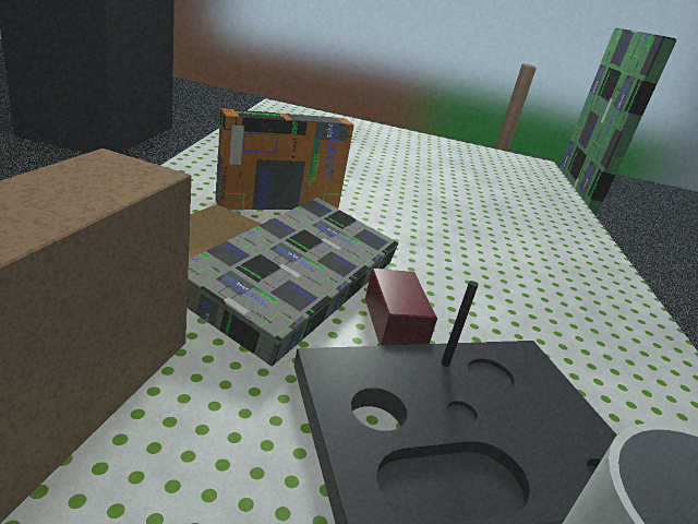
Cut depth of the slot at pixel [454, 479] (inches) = 0.3
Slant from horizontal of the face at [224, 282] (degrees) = 8
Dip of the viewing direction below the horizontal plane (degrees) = 28
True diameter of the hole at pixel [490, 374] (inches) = 1.2
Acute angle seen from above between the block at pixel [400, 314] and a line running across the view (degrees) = 81
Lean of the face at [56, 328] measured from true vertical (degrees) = 0
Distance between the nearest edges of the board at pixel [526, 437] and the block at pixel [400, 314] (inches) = 0.4
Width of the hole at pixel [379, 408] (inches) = 1.2
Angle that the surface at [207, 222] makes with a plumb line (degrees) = 90
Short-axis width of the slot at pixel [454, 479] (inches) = 1.6
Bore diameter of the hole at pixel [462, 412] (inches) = 0.7
